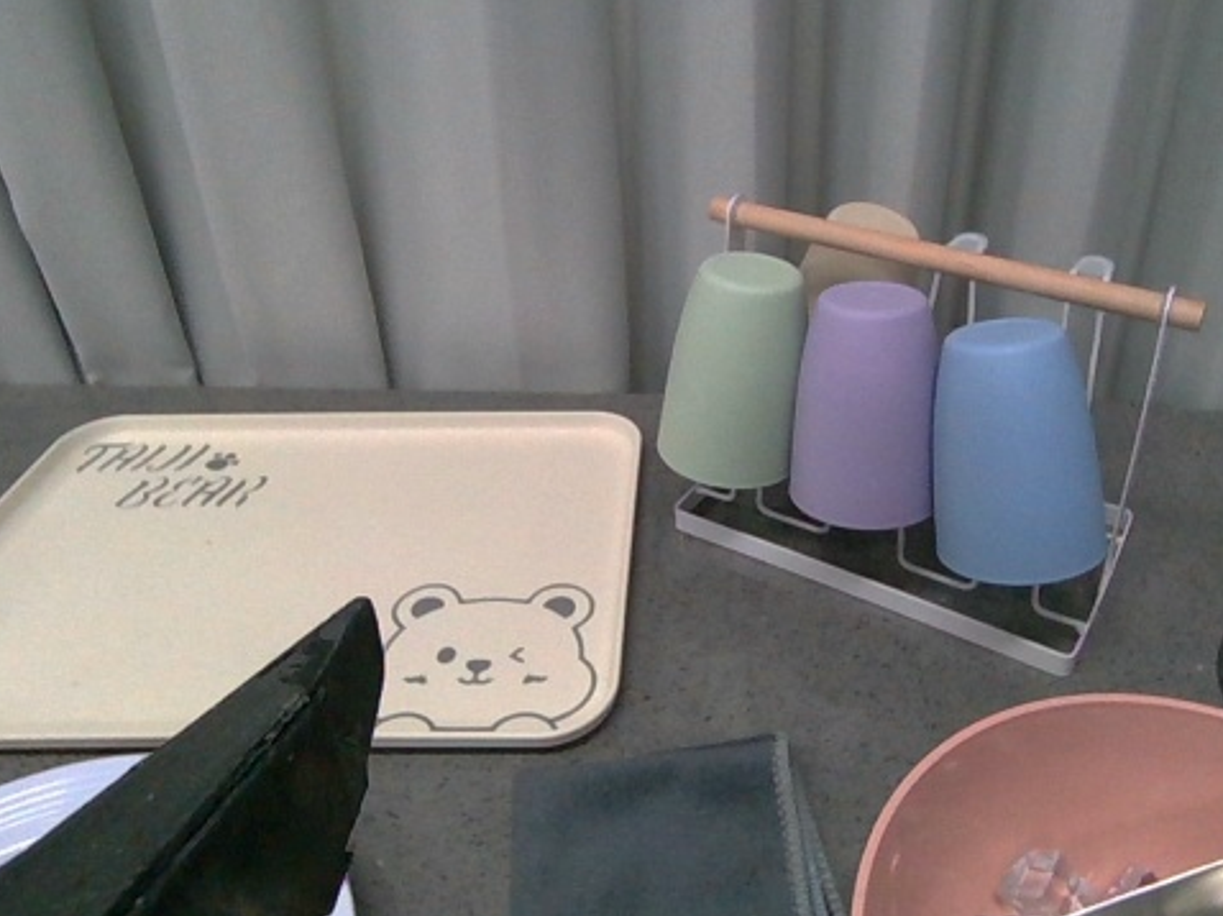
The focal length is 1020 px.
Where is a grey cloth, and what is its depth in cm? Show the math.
Location: (658, 884)
Opposite edges: (510, 866), (827, 866)
Apparent span = 827 - 510 = 317 px
True span ~ 12.4 cm
Distance = focal length * true span / apparent span = 1020 * 12.4 / 317 = 39.9 cm
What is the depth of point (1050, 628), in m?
0.51
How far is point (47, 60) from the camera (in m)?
0.61
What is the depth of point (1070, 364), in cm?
44.1
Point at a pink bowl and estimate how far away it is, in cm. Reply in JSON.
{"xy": [1080, 848], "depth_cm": 36.3}
